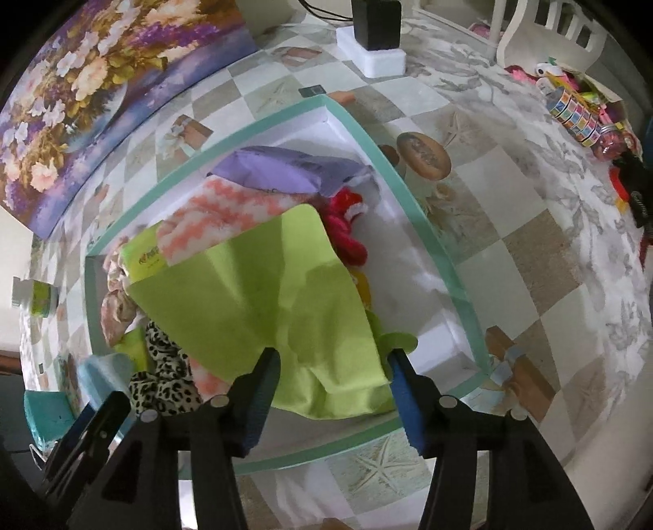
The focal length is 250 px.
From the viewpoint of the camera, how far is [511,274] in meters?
0.147

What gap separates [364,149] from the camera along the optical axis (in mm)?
156

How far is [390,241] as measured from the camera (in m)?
0.159

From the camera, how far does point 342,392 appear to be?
111mm

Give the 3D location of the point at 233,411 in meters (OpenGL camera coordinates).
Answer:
(-0.032, -0.041, -0.071)

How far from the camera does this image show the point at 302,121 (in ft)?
0.579

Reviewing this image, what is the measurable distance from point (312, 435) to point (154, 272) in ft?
0.512

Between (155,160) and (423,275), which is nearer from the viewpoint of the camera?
(423,275)

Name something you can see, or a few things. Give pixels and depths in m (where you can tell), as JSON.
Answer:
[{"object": "lime green cloth", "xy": [265, 294], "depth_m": 0.130}, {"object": "coral zigzag fabric", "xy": [229, 214]}]

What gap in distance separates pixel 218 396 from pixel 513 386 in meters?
0.181

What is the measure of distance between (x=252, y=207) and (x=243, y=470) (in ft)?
0.561

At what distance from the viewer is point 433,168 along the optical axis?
167mm

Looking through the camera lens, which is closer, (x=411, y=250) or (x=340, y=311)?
(x=340, y=311)

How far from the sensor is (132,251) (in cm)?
15.1

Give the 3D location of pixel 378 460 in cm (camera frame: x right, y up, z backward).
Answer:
(3.2, -11.5, -13.6)

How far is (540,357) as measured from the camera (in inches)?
5.22

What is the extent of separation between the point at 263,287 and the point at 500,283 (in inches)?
6.12

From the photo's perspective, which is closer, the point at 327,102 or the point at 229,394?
the point at 229,394
